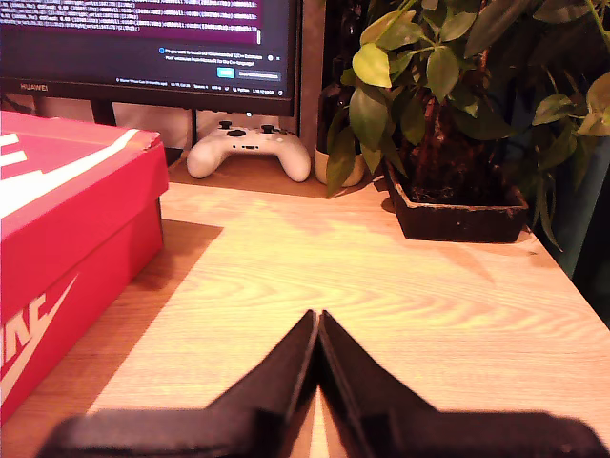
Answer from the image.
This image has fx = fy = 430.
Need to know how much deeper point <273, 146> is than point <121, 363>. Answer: approximately 27.0 cm
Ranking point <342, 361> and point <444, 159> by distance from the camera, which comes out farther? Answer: point <444, 159>
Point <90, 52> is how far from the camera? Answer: approximately 43.5 cm
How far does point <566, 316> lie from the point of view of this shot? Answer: approximately 35.2 cm
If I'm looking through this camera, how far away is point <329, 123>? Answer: approximately 52.9 cm
